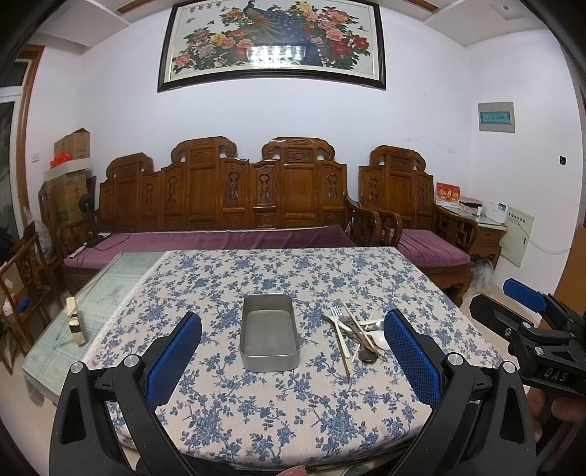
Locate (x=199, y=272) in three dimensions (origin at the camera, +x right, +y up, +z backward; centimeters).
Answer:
(-34.1, -8.6, -77.1)

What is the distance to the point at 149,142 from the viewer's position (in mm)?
1391

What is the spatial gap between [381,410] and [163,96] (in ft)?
7.010

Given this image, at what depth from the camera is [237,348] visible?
47.1 centimetres

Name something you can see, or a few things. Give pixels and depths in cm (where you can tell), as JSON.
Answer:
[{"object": "flowered tablecloth", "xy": [256, 410], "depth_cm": 32.8}, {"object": "small upright box", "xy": [75, 320]}, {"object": "carved wooden sofa", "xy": [227, 197], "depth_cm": 153.4}, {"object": "empty grey metal tin", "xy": [269, 338], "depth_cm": 50.1}]

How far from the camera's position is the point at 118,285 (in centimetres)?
64.9

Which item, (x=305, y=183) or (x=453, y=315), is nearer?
(x=453, y=315)

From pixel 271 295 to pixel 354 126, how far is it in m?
1.475

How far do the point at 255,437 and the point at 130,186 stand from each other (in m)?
1.917

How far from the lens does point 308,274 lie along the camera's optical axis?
2.599 ft

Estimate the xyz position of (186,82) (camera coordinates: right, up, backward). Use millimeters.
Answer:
(-810, 1279, -1233)

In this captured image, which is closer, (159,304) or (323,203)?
(159,304)

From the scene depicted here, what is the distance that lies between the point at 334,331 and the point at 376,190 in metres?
1.368

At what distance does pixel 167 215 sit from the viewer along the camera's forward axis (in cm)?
151.6

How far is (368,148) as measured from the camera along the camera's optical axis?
154.2 centimetres

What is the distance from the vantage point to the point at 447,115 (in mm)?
1412

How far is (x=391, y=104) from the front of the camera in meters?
1.403

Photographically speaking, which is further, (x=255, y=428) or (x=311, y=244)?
(x=311, y=244)
